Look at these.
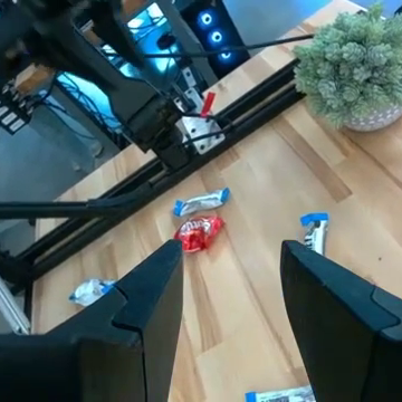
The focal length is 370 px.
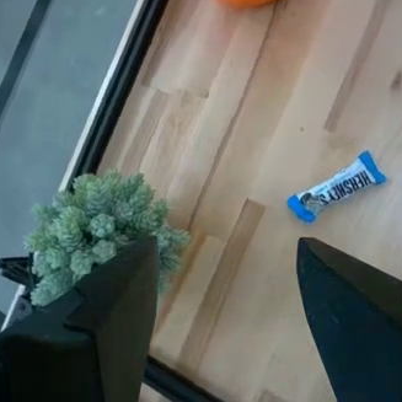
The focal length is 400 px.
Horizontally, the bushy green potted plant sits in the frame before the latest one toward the right.
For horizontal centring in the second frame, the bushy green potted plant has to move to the right.
